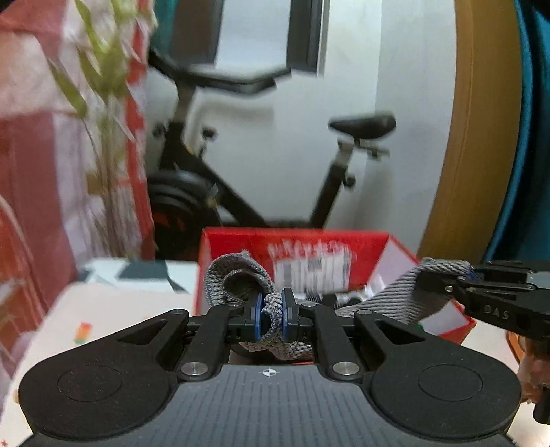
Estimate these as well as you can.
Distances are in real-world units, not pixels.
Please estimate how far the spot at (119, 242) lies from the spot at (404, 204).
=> about 934 mm
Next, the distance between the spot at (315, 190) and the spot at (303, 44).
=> about 752 mm
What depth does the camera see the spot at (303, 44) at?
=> about 1008 mm
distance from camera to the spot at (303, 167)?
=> about 1143 mm
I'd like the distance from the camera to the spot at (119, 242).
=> about 580 mm
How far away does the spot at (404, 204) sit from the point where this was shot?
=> about 854 mm
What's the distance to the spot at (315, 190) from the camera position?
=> about 1191 mm
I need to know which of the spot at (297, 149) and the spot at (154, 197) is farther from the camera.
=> the spot at (297, 149)
